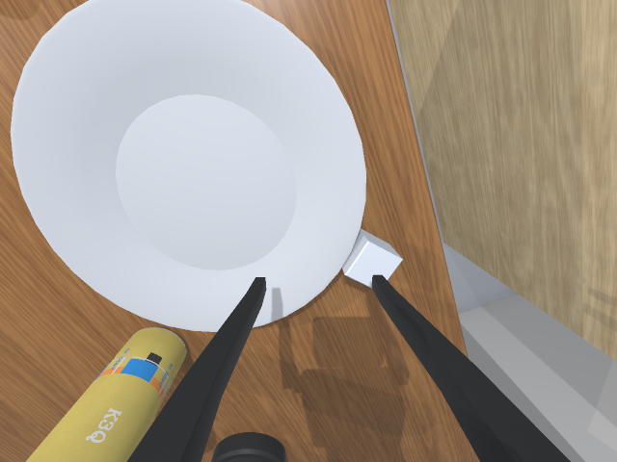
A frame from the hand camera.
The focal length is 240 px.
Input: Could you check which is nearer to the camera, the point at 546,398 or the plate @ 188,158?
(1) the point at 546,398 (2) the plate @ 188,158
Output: (2) the plate @ 188,158
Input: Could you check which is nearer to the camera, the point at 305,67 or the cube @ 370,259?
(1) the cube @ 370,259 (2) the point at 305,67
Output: (2) the point at 305,67
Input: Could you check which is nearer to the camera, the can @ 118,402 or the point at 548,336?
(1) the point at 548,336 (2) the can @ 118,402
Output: (2) the can @ 118,402
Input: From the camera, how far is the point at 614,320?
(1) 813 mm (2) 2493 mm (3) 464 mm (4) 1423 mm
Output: (3) 464 mm
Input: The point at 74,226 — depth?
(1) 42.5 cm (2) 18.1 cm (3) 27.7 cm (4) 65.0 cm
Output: (2) 18.1 cm
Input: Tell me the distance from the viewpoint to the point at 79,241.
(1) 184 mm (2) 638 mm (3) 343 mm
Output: (1) 184 mm
